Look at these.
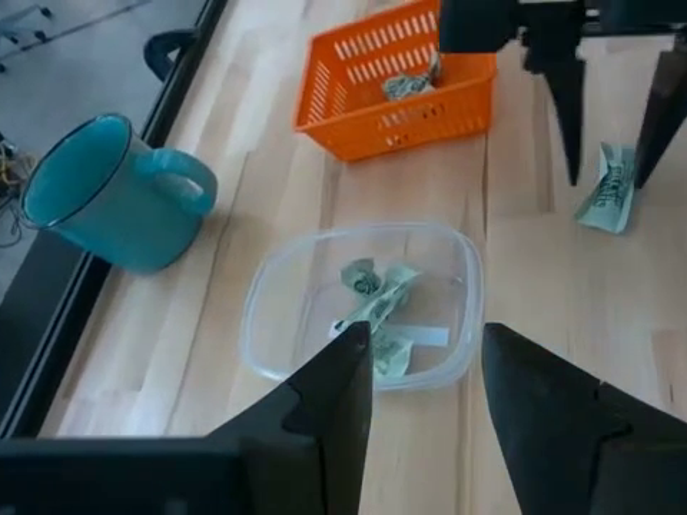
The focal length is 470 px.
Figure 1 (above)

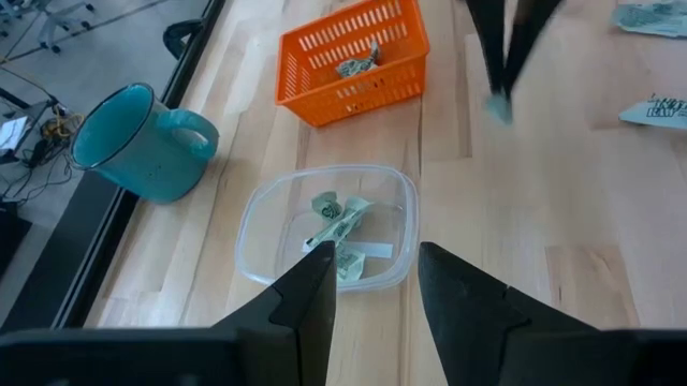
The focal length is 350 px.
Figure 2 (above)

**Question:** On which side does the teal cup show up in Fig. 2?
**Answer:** left

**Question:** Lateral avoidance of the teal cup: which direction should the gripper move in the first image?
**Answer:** right

